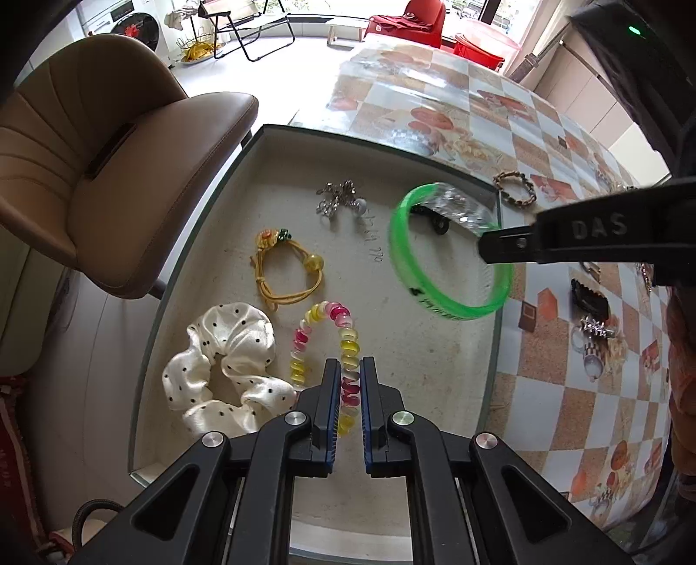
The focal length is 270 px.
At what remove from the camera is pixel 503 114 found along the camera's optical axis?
0.935 feet

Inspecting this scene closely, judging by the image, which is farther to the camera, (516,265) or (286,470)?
(516,265)

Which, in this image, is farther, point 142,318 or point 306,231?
point 142,318

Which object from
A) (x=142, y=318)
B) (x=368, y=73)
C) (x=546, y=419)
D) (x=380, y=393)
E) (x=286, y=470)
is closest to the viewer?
(x=286, y=470)

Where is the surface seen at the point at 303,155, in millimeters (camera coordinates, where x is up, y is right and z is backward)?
(125, -42, -211)

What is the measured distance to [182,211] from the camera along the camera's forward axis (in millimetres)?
363

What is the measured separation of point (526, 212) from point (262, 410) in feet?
0.983

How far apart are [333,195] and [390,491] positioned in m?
0.229

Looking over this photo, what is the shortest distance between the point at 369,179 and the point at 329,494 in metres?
0.247

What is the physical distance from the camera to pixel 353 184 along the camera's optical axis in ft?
0.695

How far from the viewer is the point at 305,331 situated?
0.506 feet

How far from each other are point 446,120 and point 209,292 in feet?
1.048

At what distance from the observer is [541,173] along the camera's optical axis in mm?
258

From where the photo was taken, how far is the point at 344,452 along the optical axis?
0.156m

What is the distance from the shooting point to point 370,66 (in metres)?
0.286

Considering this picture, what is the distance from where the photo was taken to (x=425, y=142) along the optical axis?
9.64 inches

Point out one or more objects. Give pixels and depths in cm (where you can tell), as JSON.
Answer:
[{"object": "coiled pink-and-yellow hair tie", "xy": [324, 321]}, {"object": "polka-dot scrunchie", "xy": [226, 365], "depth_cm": 14.5}, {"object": "beige tray", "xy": [209, 208], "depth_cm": 16.4}]

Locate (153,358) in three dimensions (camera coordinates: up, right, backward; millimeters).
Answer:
(-39, -126, -134)
